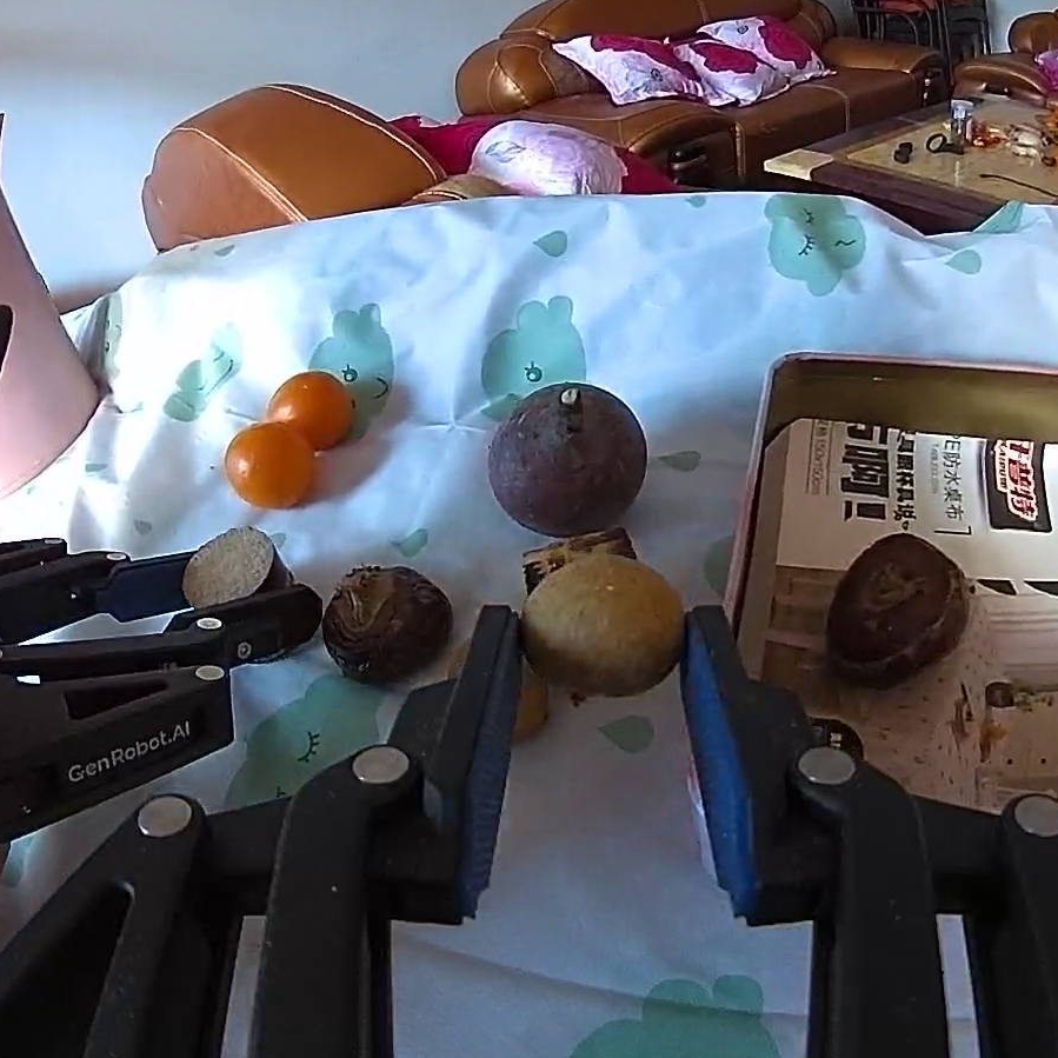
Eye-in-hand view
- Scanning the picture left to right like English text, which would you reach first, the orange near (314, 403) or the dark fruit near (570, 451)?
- The orange.
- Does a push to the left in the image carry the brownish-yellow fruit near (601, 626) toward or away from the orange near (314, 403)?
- Toward.
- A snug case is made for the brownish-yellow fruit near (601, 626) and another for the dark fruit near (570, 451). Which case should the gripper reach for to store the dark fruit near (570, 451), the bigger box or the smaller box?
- The bigger box.
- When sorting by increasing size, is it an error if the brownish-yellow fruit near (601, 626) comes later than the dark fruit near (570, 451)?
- Yes.
